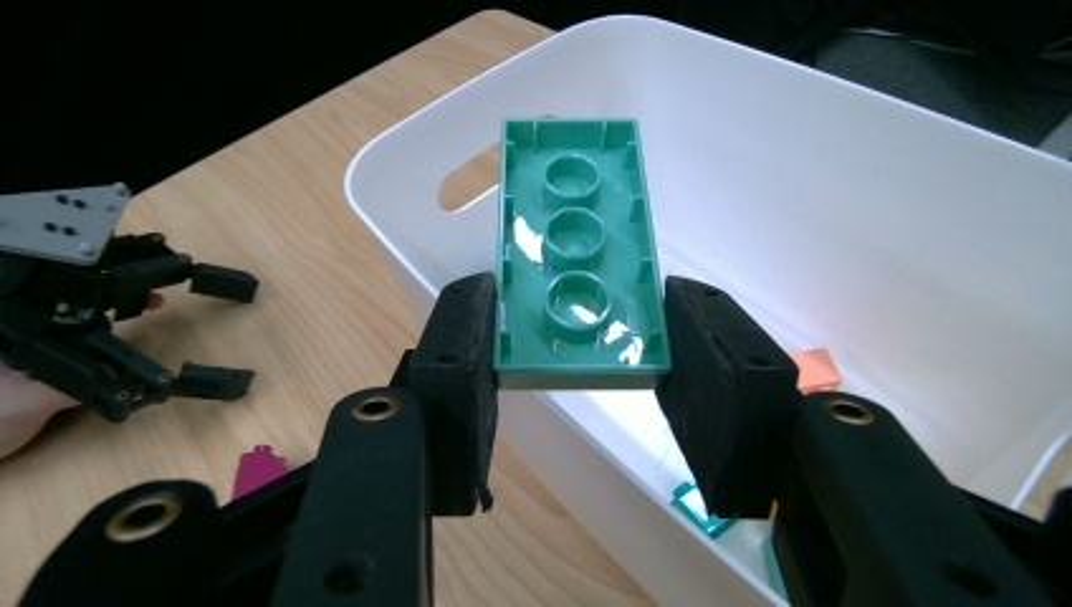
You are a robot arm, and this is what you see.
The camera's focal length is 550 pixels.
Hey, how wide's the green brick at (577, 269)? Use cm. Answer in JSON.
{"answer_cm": 3.2}
